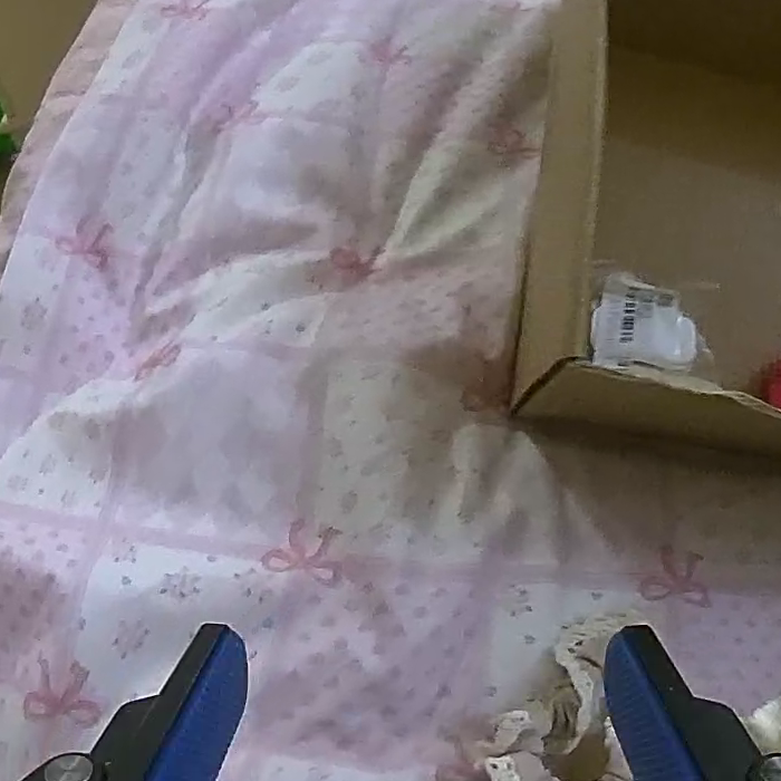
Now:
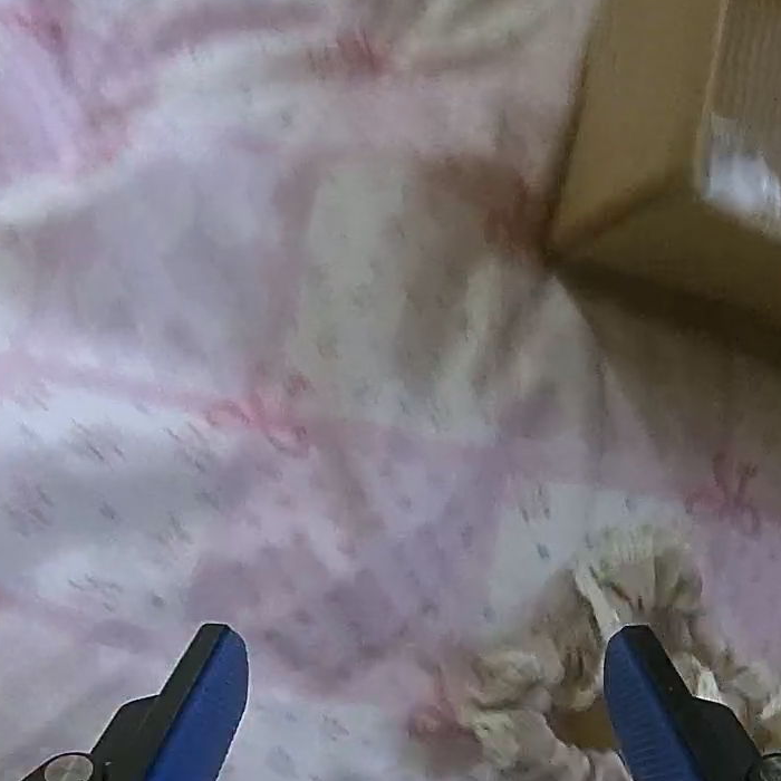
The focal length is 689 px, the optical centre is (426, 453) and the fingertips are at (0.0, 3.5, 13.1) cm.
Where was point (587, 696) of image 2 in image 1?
[575, 742]
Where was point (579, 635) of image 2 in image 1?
[563, 696]
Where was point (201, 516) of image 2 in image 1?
[263, 636]
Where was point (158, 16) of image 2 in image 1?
[183, 239]
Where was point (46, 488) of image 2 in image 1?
[140, 621]
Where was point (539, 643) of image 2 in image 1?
[532, 706]
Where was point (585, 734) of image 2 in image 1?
[576, 772]
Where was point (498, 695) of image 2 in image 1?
[501, 743]
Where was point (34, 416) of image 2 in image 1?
[125, 567]
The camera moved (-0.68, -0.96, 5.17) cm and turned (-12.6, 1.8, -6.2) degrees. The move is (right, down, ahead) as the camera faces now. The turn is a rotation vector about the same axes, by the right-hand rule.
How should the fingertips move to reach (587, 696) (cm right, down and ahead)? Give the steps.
In image 1: (575, 742)
Lens distortion: too large to triangulate
Depth ≈ 14.4 cm
Right of the camera ≈ 3.6 cm
Down from the camera ≈ 5.4 cm
Offset = (right, down, depth) − fingertips = (3.6, 5.4, 14.4) − (0.0, 3.5, 13.1) = (3.6, 1.9, 1.3) cm
Would the fingertips close on that exact spot? no
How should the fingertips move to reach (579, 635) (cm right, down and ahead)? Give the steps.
In image 1: (563, 696)
Lens distortion: too large to triangulate
Depth ≈ 15.0 cm
Right of the camera ≈ 3.5 cm
Down from the camera ≈ 4.1 cm
Offset = (right, down, depth) − fingertips = (3.5, 4.1, 15.0) − (0.0, 3.5, 13.1) = (3.5, 0.6, 1.9) cm
Would the fingertips close on that exact spot? no
